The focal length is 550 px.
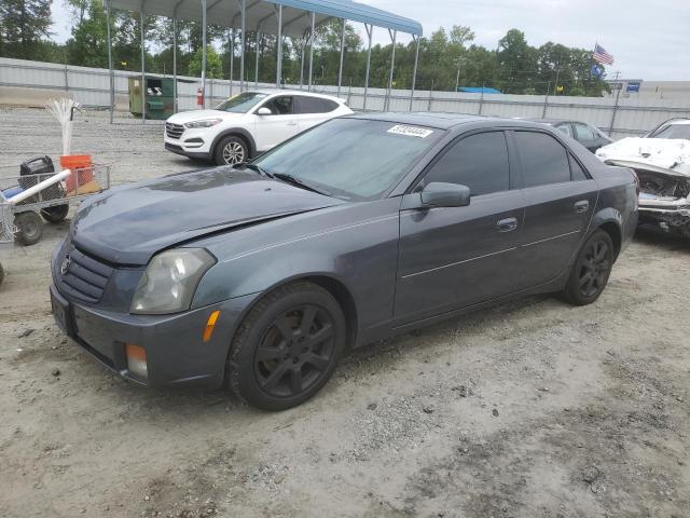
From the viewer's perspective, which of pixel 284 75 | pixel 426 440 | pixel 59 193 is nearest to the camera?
pixel 426 440

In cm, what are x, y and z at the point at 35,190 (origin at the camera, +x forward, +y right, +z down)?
(548, -308, -68)

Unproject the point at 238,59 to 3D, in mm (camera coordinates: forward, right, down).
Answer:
(50469, -9707, -18183)

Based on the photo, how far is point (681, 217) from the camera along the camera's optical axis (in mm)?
7086

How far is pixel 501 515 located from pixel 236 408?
1.47 meters

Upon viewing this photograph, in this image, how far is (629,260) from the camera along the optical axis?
22.4 ft

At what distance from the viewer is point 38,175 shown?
5652mm

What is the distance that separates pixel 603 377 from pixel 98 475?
10.2 ft

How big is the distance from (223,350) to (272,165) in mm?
1746

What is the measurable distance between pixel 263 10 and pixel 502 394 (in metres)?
20.2

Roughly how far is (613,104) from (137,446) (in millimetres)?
24552

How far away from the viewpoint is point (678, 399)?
138 inches

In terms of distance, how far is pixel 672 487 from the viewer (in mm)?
2664

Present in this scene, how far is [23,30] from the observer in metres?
47.9

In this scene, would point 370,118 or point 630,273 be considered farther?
point 630,273

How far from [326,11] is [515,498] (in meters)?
17.3

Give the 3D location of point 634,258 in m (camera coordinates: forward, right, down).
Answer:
(6.95, 3.64, -0.01)

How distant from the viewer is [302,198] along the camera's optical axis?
3305 mm

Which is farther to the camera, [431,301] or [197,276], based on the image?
[431,301]

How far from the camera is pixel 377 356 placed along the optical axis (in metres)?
3.77

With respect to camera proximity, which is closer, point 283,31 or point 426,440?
point 426,440

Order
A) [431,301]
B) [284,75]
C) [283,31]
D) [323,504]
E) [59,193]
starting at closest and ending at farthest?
[323,504] → [431,301] → [59,193] → [283,31] → [284,75]

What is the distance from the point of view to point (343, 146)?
12.9ft
